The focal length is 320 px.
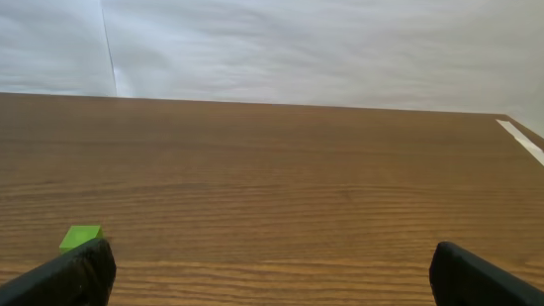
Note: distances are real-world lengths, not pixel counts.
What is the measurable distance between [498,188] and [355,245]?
0.846 feet

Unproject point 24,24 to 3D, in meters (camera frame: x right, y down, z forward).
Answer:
(-0.410, -0.212, 0.533)

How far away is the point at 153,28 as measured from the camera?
21.53 inches

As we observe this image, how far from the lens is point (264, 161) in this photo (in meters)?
0.46

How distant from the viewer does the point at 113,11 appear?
0.53 metres

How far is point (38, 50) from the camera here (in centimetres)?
55.5

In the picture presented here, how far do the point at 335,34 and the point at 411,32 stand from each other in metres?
0.14

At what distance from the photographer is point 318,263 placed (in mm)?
311

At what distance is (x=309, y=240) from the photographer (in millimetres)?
337

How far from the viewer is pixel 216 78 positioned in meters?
0.60

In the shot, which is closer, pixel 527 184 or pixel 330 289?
pixel 330 289

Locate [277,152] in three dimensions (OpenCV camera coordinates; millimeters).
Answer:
(8, -1, 483)

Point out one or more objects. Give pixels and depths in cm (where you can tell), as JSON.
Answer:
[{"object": "white wall", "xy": [302, 37], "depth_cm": 56.7}, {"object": "green cube", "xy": [80, 237]}]

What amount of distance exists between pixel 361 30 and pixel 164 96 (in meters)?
0.38

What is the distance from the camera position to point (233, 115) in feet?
1.89

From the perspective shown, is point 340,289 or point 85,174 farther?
point 85,174

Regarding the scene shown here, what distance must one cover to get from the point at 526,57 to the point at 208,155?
2.028 feet

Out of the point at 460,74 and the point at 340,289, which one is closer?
the point at 340,289
